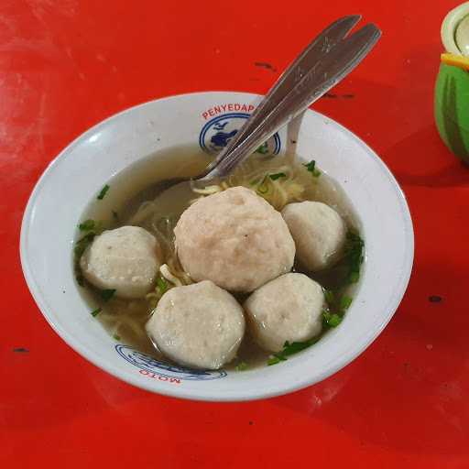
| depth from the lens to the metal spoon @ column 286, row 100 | 381 mm |
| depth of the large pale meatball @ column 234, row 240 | 324 mm |
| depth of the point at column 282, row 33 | 505 mm |
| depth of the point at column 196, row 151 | 403 mm |
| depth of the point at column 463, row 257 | 380 mm |
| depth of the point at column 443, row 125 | 412 mm |
